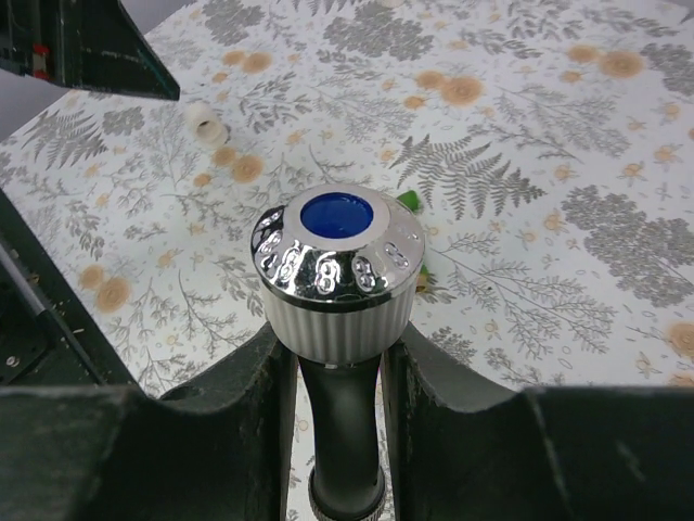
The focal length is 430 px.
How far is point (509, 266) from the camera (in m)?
0.39
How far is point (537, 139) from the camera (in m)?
0.44
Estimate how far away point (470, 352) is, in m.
0.36
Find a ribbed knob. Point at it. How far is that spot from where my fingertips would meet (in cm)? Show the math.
Where the fingertips would meet: at (339, 312), depth ≈ 14.9 cm
Ribbed knob: at (338, 254), depth ≈ 8.3 cm
Ahead = object depth - fingertip depth = 8.3 - 14.9 = -6.6 cm
Right of the fingertips ≈ 0.1 cm
Down from the fingertips ≈ -1.9 cm
Distance = sqrt(ahead^2 + right^2 + down^2) = sqrt((-6.6)^2 + 0.1^2 + (-1.9)^2) = 6.9 cm
